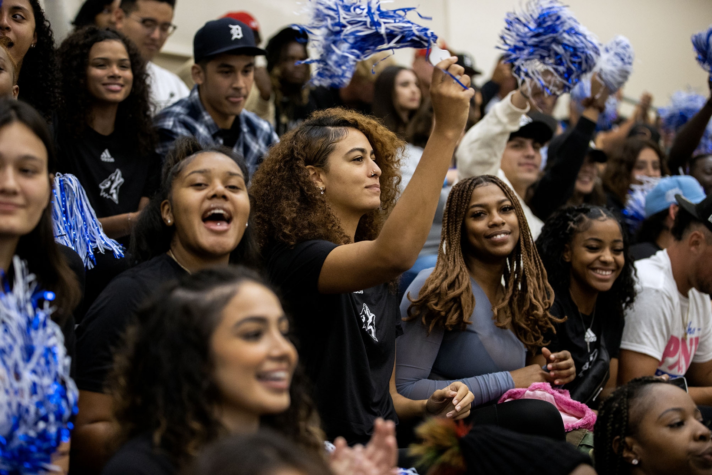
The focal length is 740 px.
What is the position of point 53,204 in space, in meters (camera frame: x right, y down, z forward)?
(-1.21, -0.13, 2.94)

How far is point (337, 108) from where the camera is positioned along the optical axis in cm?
333

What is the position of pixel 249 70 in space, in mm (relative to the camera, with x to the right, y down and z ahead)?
(-627, -978, 4312)

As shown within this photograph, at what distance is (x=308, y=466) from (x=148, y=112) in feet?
9.49

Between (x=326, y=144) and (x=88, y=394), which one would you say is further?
(x=326, y=144)

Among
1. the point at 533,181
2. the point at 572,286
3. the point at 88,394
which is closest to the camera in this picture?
the point at 88,394

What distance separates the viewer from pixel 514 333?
3469 millimetres

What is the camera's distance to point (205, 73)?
4.25m

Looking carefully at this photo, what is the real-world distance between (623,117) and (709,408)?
7.02m

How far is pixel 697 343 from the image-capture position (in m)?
4.14

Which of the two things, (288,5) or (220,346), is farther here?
(288,5)

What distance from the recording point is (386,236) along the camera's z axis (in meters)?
2.32

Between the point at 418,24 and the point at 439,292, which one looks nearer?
the point at 418,24

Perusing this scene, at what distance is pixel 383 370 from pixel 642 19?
34.6 ft

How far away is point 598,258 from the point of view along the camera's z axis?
150 inches

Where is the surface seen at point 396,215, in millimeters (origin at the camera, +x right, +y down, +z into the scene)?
(129, -69, 2318)

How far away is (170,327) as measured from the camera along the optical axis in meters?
1.76

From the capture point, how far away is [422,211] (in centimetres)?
230

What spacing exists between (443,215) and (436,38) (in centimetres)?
130

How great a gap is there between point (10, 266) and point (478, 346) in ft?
6.57

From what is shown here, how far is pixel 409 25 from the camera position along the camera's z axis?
2.63 m

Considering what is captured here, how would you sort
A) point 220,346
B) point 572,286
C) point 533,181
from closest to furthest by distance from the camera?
point 220,346, point 572,286, point 533,181

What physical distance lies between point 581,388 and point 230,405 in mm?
2299
